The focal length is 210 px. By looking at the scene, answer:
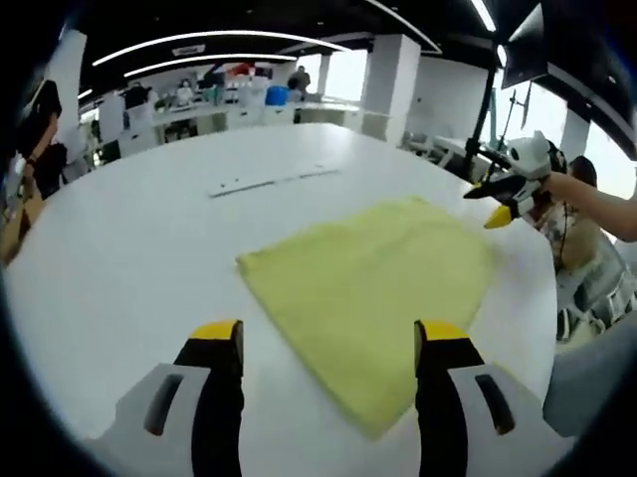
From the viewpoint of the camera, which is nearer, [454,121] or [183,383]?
[183,383]

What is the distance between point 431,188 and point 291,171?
0.347 meters

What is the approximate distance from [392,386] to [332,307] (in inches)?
3.55

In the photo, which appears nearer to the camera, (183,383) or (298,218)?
(183,383)

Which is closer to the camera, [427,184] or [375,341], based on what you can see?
[375,341]

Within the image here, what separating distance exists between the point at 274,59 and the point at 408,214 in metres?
7.135

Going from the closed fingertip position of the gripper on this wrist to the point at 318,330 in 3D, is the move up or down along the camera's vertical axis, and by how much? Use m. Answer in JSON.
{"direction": "down", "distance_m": 0.031}

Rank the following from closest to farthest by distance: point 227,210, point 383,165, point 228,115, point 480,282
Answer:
point 480,282 < point 227,210 < point 383,165 < point 228,115

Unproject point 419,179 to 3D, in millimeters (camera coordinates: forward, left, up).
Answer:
(524, -249, 148)

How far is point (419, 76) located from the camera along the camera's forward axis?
3.673m

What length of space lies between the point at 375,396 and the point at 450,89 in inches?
210.89

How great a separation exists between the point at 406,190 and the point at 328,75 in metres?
6.271

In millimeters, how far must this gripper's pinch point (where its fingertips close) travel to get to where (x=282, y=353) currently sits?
63

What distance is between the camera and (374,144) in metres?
0.780

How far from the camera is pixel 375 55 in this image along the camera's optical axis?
3.223 meters

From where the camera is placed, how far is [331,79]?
480.6cm

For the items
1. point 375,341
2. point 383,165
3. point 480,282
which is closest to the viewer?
point 375,341

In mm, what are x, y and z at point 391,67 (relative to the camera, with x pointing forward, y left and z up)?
(3110, -1277, 3332)

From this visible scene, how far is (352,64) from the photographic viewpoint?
420.4 centimetres

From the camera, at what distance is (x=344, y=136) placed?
817 millimetres

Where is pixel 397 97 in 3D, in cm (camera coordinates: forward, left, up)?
(346.8, -141.1, 274.6)

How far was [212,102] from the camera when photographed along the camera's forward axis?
13.169ft

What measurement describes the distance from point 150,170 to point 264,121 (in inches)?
75.86

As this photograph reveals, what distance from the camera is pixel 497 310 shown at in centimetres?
19.8

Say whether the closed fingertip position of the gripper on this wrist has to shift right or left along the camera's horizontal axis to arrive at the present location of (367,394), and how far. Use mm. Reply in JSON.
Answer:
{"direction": "right", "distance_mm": 33}

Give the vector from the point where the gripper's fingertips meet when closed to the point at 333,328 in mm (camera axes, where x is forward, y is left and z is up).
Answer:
(43, -8, -30)

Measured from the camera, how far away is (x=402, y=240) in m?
0.284
